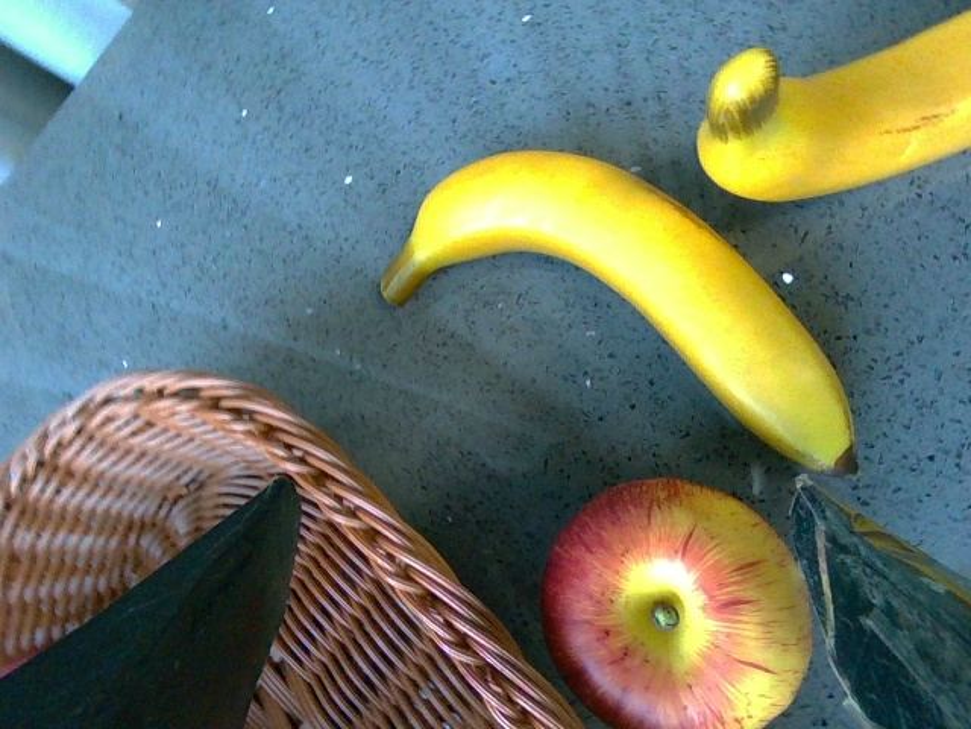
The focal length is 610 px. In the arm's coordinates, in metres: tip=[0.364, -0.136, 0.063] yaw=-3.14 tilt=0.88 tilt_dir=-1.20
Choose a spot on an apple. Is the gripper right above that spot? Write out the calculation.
Apple: pixel (675, 606)
Where the gripper would land: (614, 519)
Offset right in the image ≈ 0.015 m
Offset up in the image ≈ -0.022 m
Image right, in the arm's axes = (cos(yaw), sin(yaw)) = (cos(-3.14), sin(-3.14)) = (-1.000, -0.002)
Image up, in the arm's axes = (-sin(yaw), cos(yaw)) = (0.002, -1.000)
Move = offset right * image right + offset up * image up = 0.015 * (-1.000, -0.002) + (-0.022) * (0.002, -1.000) = (-0.015, 0.022) m
Target = tip + move = (0.364, -0.136) + (-0.015, 0.022) = (0.349, -0.114) m
Length of the move = sqrt((-0.015)^2 + 0.022^2) = 0.027 m
Lined up (within 0.02 m)? 0.027 >= 0.02, so no
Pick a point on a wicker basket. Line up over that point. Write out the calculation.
Wicker basket: pixel (140, 463)
Where the gripper would land: (614, 519)
Offset right in the image ≈ -0.211 m
Offset up in the image ≈ 0.023 m
Image right, in the arm's axes = (cos(yaw), sin(yaw)) = (cos(-3.14), sin(-3.14)) = (-1.000, -0.002)
Image up, in the arm's axes = (-sin(yaw), cos(yaw)) = (0.002, -1.000)
Move = offset right * image right + offset up * image up = -0.211 * (-1.000, -0.002) + 0.023 * (0.002, -1.000) = (0.211, -0.023) m
Target = tip + move = (0.364, -0.136) + (0.211, -0.023) = (0.575, -0.159) m
Length of the move = sqrt(0.211^2 + (-0.023)^2) = 0.212 m
Lined up already (within 0.02 m)? 0.212 >= 0.02, so no
